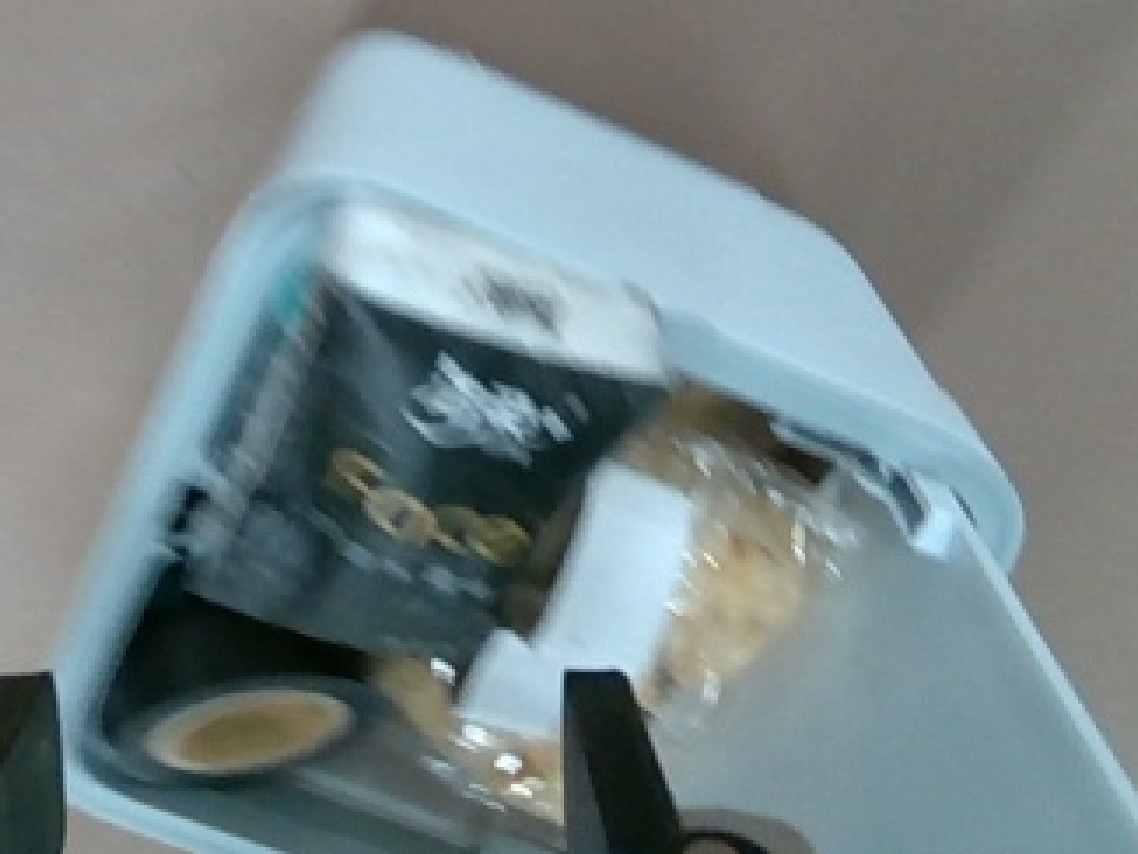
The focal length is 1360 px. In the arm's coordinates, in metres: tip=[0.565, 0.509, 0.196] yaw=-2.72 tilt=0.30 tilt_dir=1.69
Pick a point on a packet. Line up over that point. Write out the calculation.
Packet: at (425, 460)
Spot straight below the gripper: (353, 495)
Offset right in the image ≈ 0.012 m
Offset up in the image ≈ 0.007 m
Image right, in the arm's axes = (cos(yaw), sin(yaw)) = (cos(-2.72), sin(-2.72)) = (-0.912, -0.409)
Image up, in the arm's axes = (-sin(yaw), cos(yaw)) = (0.409, -0.912)
Move = offset right × image right + offset up × image up = 0.012 × (-0.912, -0.409) + 0.007 × (0.409, -0.912) = (-0.008, -0.011) m
New position = tip + move = (0.565, 0.509) + (-0.008, -0.011) = (0.557, 0.498) m
Length of the move = √((-0.008)² + (-0.011)²) = 0.014 m
Lined up before the move (within 0.02 m)? 0.014 < 0.02, so yes
